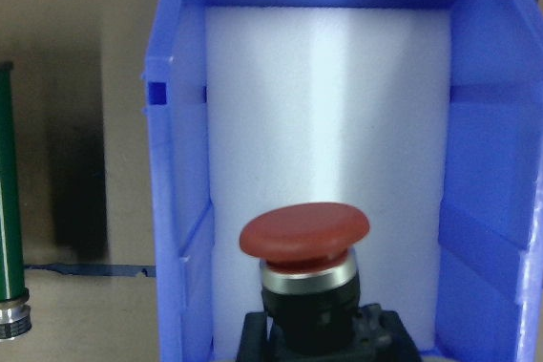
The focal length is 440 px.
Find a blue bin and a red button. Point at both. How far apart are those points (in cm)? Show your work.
Blue bin: at (510, 61), depth ≈ 25.0 cm
Red button: at (308, 236), depth ≈ 14.3 cm
Difference across the image ≈ 14.5 cm
Depth difference = 25.0 - 14.3 = 10.7 cm
Total distance = √(difference across the image² + depth difference²) = √(14.5² + 10.7²) = 18.0 cm
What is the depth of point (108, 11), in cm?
32.8
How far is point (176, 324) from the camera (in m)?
0.233
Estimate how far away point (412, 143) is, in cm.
32.7
